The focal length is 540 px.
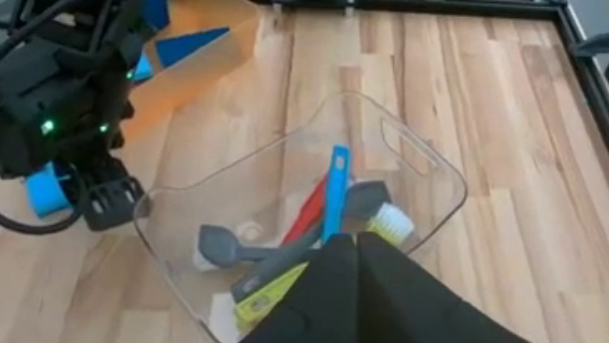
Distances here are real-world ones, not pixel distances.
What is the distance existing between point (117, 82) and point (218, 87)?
274 millimetres

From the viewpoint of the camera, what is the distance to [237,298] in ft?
1.479

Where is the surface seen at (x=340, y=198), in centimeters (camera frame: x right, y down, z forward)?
(3.5, 2.7, 53.4)

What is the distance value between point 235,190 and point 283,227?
6.6 centimetres

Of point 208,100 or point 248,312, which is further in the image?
point 208,100

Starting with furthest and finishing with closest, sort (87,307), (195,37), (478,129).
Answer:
(195,37) → (478,129) → (87,307)

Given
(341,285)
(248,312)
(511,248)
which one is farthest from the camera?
(511,248)

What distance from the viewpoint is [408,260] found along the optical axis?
9.1cm

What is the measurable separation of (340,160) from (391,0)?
0.351 meters

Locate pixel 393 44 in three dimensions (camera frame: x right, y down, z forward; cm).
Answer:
(12.5, -18.0, 75.9)

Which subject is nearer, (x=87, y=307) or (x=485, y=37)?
(x=87, y=307)

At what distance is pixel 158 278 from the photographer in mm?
517

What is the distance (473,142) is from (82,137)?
1.425 ft

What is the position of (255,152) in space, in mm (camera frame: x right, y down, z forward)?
(-56, -22, 616)

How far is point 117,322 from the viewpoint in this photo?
0.488 m

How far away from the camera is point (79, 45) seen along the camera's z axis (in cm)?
37.7

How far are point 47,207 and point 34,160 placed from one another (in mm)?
176

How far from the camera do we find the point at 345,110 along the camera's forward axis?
0.669m

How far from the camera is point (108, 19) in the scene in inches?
14.80

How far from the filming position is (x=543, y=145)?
64.4 centimetres

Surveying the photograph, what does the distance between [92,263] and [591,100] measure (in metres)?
0.625

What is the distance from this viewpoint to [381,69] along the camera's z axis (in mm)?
724

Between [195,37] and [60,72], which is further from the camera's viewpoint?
[195,37]
